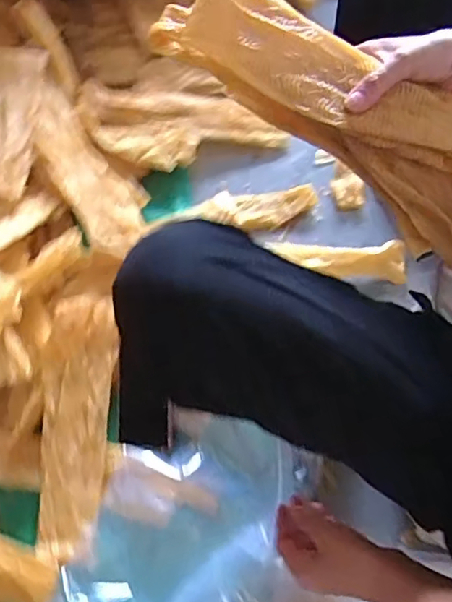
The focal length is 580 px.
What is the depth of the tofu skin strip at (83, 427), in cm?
74.9
